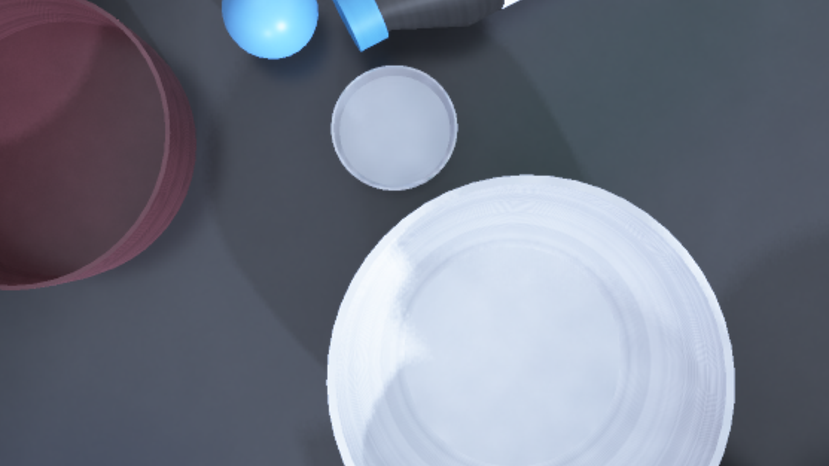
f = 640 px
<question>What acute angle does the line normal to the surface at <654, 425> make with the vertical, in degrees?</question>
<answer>roughly 50 degrees</answer>
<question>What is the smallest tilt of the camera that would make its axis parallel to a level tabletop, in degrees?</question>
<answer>roughly 90 degrees</answer>
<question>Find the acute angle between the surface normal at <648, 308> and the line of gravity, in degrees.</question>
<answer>roughly 45 degrees</answer>
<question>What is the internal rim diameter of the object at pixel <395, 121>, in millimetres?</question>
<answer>roughly 53 mm</answer>
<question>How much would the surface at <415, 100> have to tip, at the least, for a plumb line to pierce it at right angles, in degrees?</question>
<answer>roughly 0 degrees</answer>
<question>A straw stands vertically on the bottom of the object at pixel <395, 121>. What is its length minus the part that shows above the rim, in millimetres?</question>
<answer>roughly 8 mm</answer>
